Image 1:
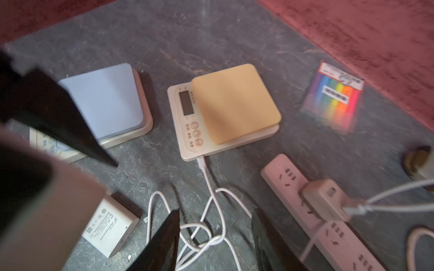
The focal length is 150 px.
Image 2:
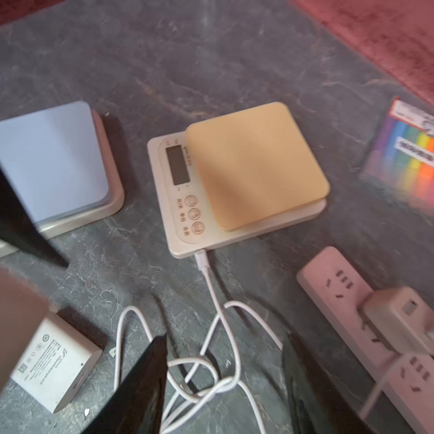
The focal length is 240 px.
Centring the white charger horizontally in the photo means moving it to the right.
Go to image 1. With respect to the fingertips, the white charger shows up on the left side of the frame.
